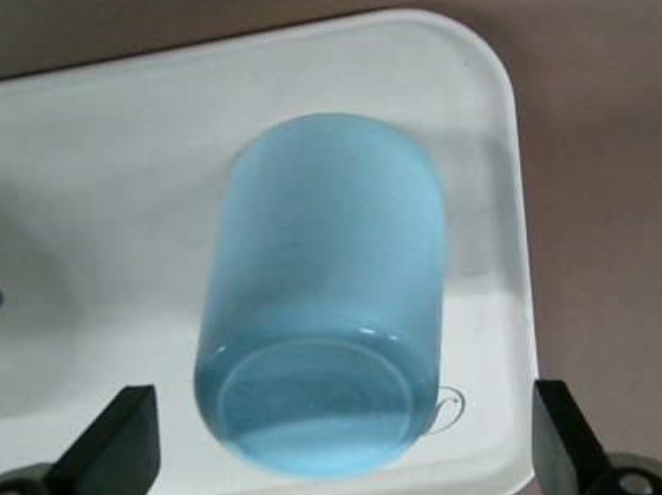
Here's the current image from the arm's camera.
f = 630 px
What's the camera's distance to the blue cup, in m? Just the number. 0.134
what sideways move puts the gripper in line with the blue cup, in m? left by 0.004
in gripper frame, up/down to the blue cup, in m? up by 0.025
